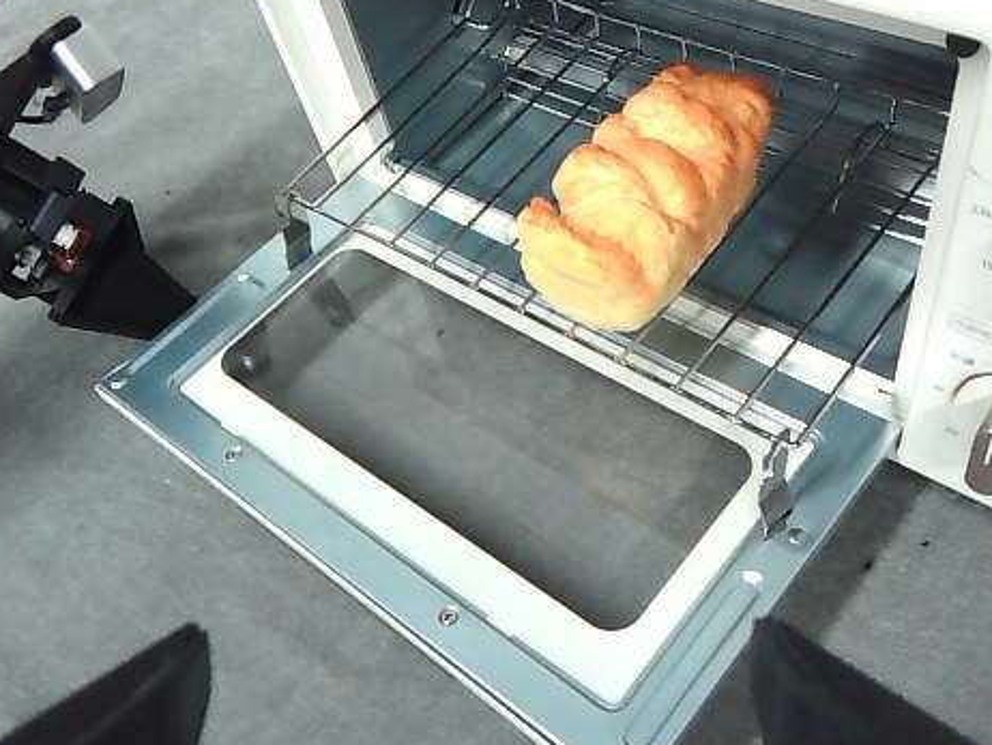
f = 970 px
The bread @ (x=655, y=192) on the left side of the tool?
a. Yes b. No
b.
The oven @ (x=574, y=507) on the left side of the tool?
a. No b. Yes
a.
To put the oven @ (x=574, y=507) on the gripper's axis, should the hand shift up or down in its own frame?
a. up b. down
b.
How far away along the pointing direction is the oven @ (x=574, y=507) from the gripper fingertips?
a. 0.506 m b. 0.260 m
b.
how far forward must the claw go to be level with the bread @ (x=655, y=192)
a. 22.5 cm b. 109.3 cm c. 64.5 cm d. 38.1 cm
a.
